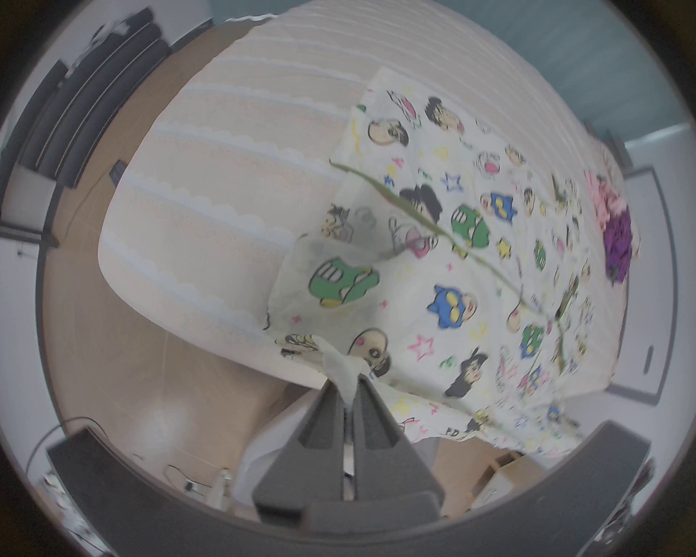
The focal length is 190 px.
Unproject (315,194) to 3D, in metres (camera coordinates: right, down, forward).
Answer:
(-0.029, -0.075, 0.160)

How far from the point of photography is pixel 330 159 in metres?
0.162

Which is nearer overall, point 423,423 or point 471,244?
point 423,423

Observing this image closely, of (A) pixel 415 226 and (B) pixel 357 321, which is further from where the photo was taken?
(A) pixel 415 226

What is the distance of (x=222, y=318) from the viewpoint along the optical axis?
0.473ft

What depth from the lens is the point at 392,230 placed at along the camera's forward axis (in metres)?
0.164

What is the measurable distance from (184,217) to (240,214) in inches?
2.37

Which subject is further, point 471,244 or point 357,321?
point 471,244

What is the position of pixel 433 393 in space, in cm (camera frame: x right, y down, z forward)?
(8.5, 11.4, 15.8)

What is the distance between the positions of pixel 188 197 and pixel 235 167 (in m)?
0.055

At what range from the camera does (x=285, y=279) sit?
14.3 centimetres

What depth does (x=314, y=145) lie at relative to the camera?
161 millimetres

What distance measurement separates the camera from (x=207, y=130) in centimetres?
14.4

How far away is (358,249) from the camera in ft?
0.507

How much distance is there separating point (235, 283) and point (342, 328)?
0.322 feet

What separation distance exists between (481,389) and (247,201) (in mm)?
318

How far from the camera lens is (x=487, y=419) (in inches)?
6.92

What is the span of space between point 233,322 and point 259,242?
0.074m

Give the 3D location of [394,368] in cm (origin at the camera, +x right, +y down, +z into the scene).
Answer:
(4.0, 7.7, 14.8)

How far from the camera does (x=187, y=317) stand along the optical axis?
141mm

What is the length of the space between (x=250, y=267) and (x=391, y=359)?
5.54 inches
